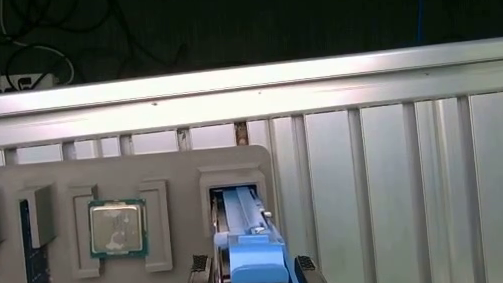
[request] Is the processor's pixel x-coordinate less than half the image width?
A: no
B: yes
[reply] B
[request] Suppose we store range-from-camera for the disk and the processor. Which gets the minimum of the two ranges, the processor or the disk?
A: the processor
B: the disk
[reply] B
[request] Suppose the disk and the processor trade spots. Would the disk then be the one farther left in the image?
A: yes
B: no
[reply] A
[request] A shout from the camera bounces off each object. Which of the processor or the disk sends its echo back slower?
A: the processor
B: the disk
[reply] A
